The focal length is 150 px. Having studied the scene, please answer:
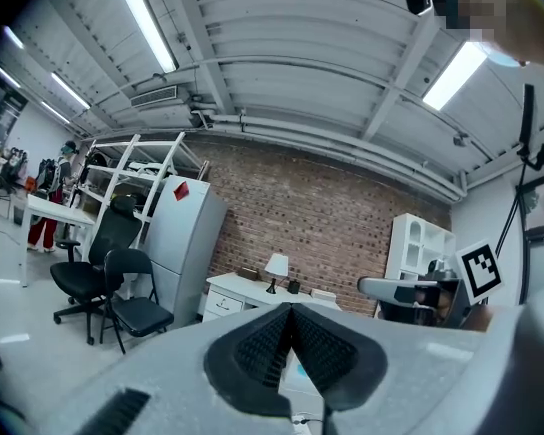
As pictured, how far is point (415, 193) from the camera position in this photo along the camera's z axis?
66.63 inches

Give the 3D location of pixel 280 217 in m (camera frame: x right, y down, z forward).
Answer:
(0.100, -0.001, 1.808)

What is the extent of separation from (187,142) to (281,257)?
2.386 meters

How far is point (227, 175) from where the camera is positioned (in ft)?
6.617

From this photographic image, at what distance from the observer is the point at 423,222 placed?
4.162 feet

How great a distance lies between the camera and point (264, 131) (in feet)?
5.964

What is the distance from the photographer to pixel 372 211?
5.593 feet

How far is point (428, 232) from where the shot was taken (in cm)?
127.8

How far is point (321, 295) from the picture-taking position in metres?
1.402

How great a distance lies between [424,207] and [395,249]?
1.028 meters

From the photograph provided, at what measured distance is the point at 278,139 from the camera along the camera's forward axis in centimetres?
186.5

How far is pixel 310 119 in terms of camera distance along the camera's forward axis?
6.085ft

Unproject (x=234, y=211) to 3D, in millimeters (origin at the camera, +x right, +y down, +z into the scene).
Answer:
(-469, -78, 1886)

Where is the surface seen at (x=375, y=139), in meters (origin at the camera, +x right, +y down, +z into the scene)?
(1.392, -1.118, 1.702)

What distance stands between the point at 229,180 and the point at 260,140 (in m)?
0.739

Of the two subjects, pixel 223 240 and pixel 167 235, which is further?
pixel 223 240

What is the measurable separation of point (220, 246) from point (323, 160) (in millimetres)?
1750

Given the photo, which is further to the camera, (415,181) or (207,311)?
(415,181)

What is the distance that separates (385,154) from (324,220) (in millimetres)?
1092

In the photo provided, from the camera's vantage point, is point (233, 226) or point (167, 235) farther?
point (233, 226)

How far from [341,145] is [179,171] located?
2.241m
